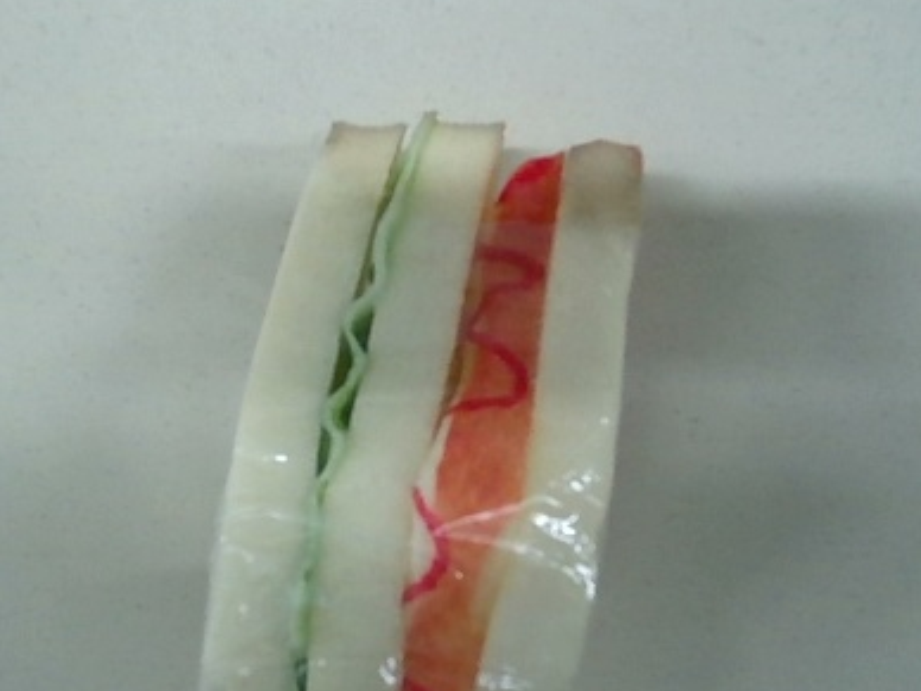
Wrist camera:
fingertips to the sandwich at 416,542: 2.5 inches
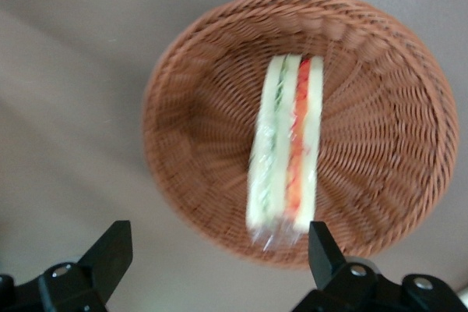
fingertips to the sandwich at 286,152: 3.7 inches
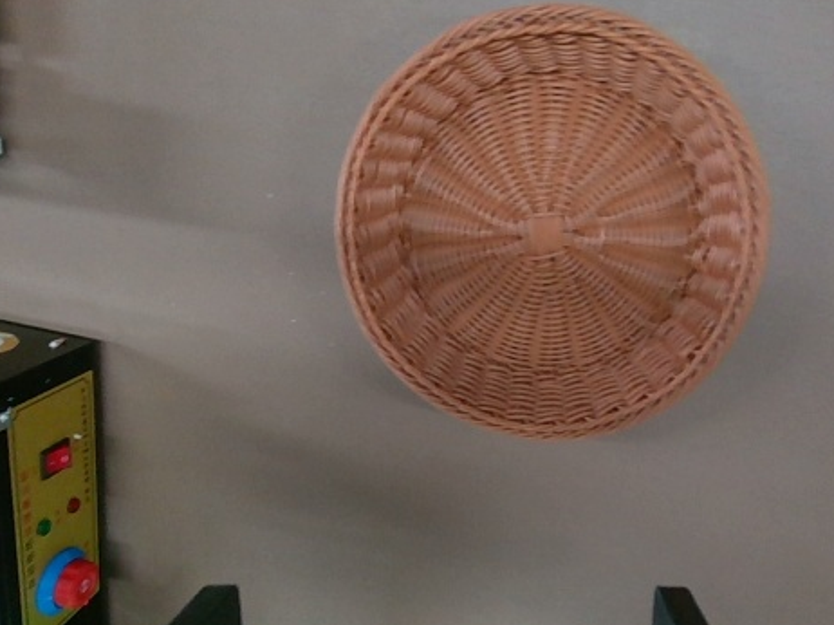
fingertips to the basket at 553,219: 15.3 inches
